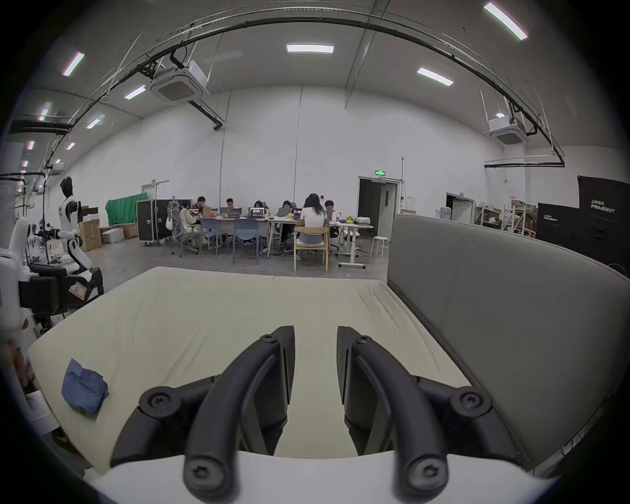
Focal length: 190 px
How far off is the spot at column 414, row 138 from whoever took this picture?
5.401 metres
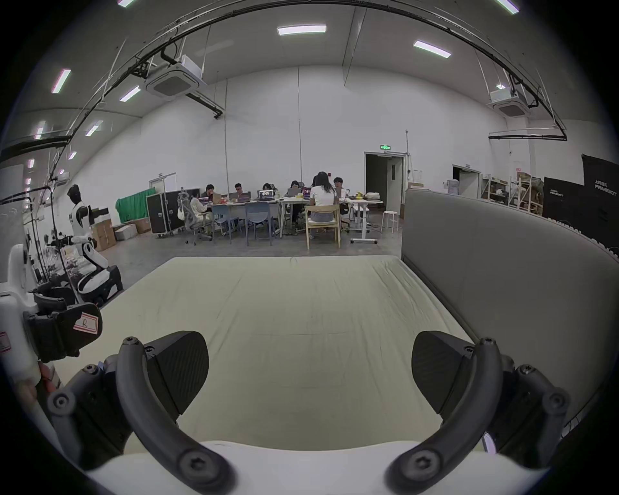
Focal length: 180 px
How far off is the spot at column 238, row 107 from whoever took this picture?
4.816 metres
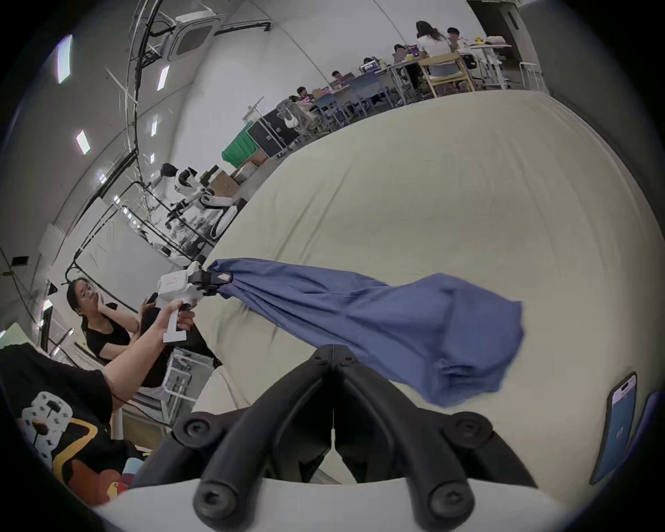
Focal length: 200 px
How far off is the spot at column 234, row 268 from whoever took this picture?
0.503 metres
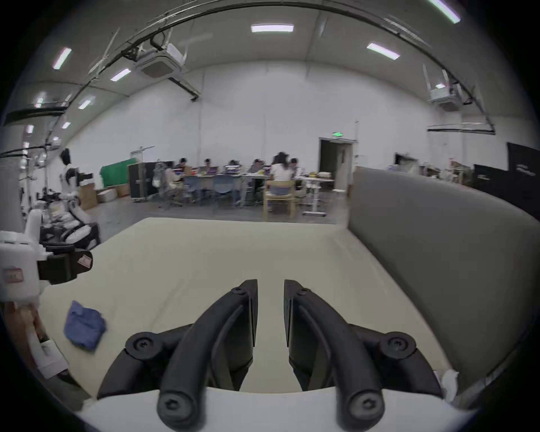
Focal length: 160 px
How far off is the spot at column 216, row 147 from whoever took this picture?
5.600 metres
